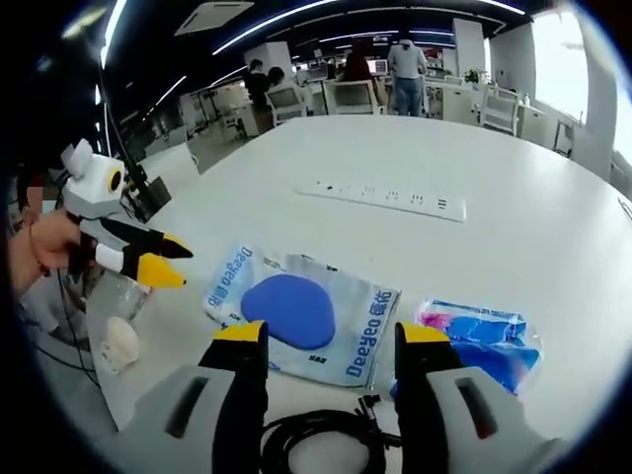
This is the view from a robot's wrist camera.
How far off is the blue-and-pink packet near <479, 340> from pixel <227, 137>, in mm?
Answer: 5279 mm
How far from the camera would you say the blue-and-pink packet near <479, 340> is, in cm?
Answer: It's about 12.2 cm away.
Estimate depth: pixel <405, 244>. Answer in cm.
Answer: That's 25.3 cm.
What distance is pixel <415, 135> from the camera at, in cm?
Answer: 53.0 cm or so.
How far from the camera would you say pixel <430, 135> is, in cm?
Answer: It's 52.5 cm away.
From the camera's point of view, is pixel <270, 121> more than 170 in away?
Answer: No.
